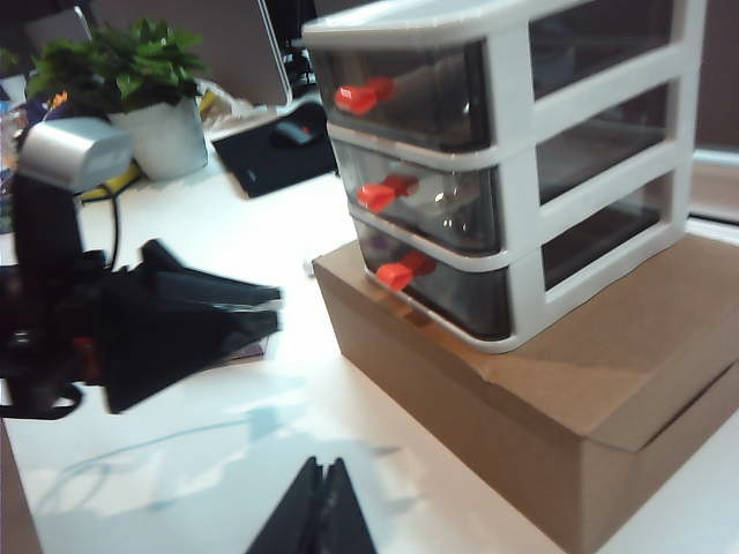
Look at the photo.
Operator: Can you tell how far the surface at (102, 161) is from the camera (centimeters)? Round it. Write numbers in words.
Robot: twenty-four centimetres
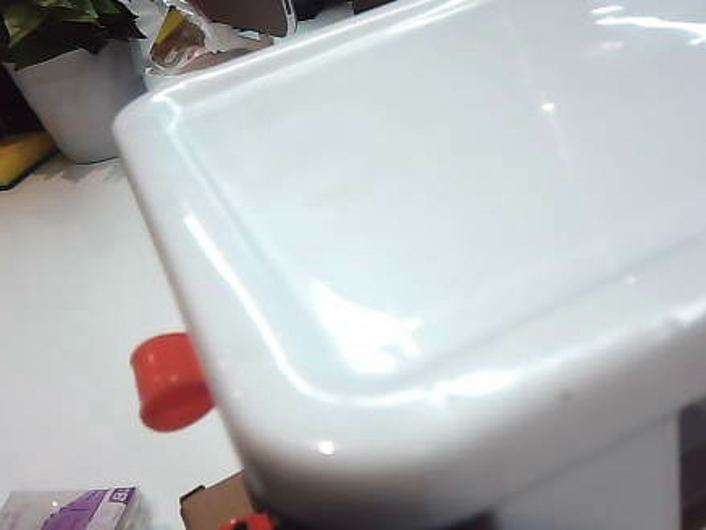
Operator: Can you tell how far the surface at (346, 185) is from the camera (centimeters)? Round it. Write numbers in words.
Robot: ten centimetres
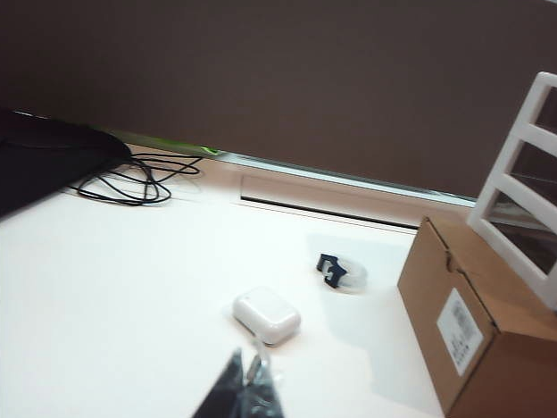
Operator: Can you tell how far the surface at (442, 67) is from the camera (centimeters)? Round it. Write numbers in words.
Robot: sixty-two centimetres
